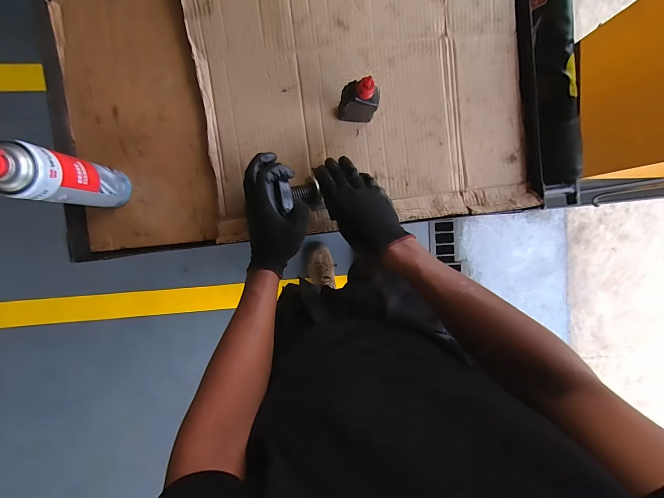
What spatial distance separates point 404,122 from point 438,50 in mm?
135

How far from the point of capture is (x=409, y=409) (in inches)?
11.38

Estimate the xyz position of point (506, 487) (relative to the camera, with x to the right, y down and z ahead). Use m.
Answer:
(0.114, 0.156, 0.211)

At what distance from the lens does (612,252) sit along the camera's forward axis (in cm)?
149.7

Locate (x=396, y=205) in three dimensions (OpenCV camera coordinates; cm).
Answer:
(11.6, -7.8, 57.8)

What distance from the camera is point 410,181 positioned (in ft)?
1.907

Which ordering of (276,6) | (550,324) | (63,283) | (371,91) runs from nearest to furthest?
1. (371,91)
2. (276,6)
3. (550,324)
4. (63,283)

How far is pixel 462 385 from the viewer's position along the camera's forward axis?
0.953ft

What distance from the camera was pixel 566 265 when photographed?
149.5 centimetres

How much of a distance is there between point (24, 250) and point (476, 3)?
192.7 cm

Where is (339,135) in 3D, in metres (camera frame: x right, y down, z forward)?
(0.013, -0.201, 0.572)

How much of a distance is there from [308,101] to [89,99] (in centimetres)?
36.7

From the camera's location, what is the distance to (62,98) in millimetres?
528

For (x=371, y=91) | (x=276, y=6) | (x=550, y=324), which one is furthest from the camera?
(x=550, y=324)

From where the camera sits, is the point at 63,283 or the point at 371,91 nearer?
the point at 371,91

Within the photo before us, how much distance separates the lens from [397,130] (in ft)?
1.886

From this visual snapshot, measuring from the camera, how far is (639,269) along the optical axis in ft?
5.014

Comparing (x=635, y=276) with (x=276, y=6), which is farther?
(x=635, y=276)

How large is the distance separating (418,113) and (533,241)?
46.54 inches

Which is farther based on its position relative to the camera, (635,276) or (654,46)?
(635,276)

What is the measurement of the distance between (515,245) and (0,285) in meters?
2.319

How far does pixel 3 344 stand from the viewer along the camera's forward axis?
4.395 feet

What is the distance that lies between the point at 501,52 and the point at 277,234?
1.673 feet
